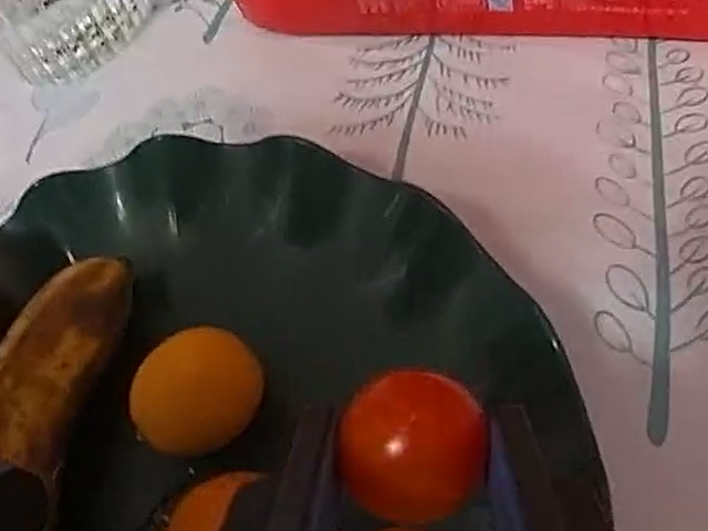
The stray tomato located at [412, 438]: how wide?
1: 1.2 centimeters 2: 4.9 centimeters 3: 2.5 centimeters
3
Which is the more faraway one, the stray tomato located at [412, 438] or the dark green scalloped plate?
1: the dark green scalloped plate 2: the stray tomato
1
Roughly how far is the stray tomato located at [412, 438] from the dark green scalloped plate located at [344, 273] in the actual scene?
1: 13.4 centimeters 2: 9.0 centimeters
2
